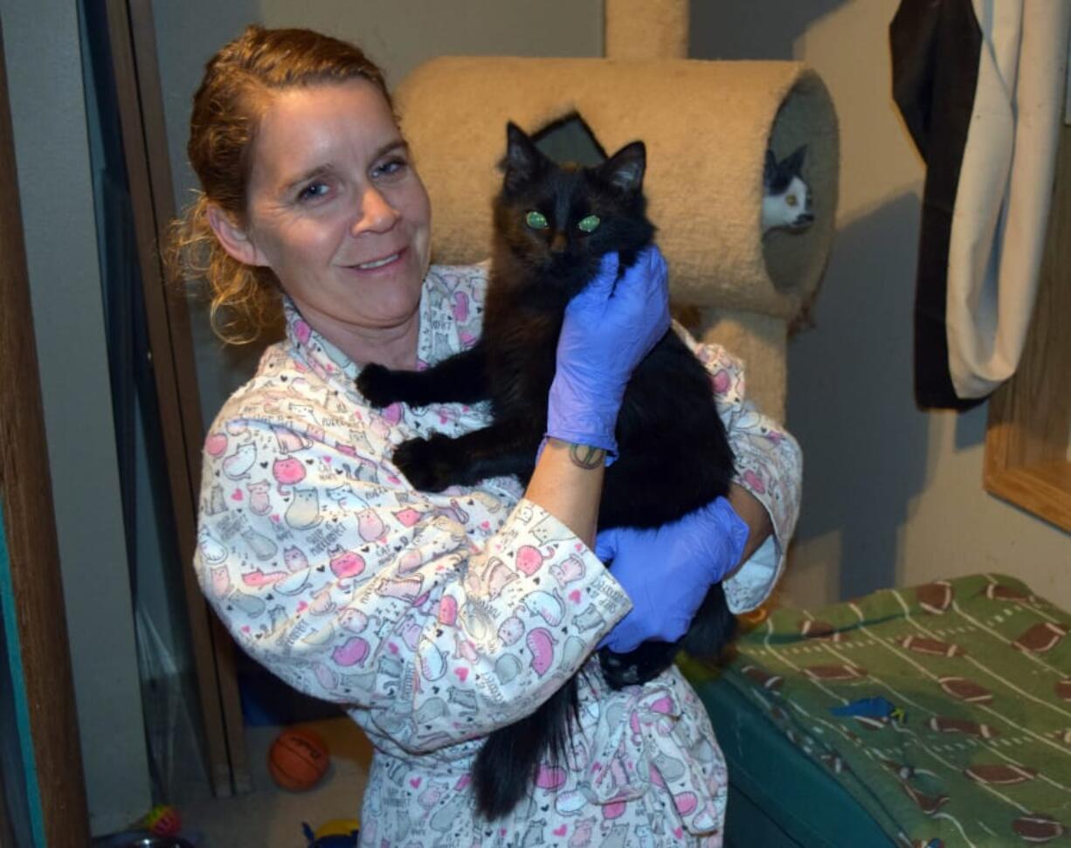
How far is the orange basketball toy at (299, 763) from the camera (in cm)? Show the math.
Endpoints: (299, 726), (299, 792)
Actual size ~ 16.2 cm
Apparent size = 792 - 726 = 66 px
Focal length ~ 1090 px
Depth = focal length * actual size / apparent size = 1090 * 16.2 / 66 = 267.5 cm
